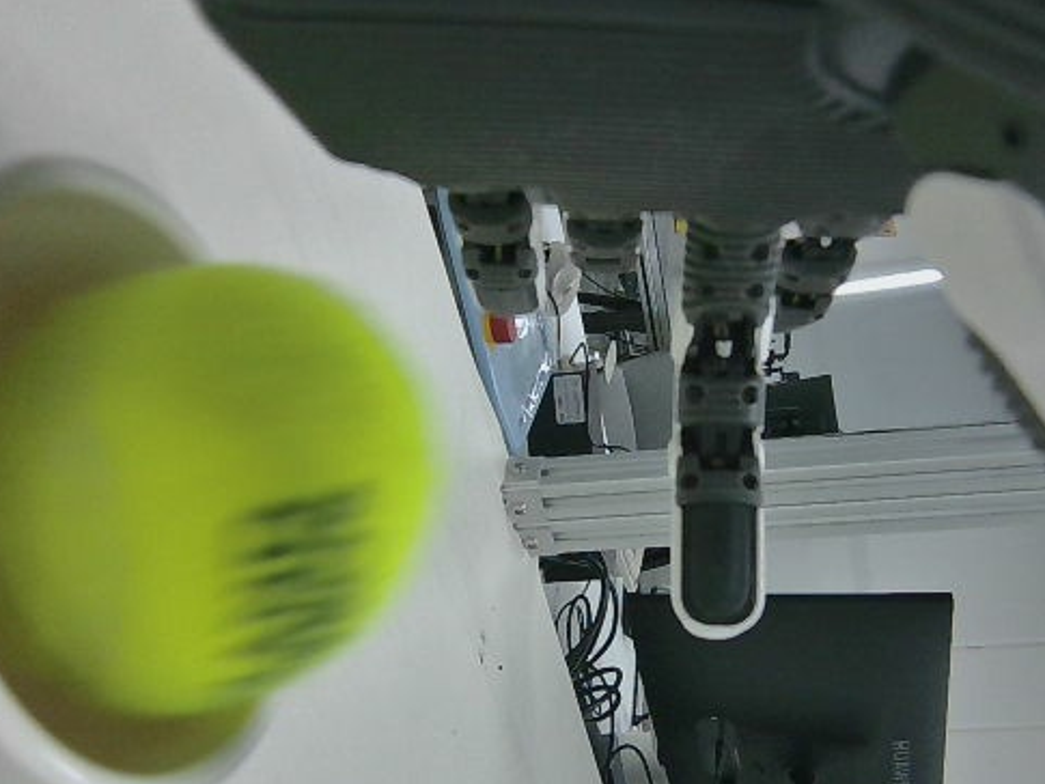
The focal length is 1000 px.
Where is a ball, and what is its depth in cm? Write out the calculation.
Position in the image: (197, 477)
Endpoints: (150, 275), (226, 707)
Size in the image = √((226 - 150)² + (707 - 275)²) = 439 px
Actual size ≈ 7.0 cm
Depth = focal length · actual size / size in the image = 1000 · 7.0 / 439 = 15.9 cm
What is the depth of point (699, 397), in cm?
21.7
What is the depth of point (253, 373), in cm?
15.3
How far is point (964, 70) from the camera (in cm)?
7.1
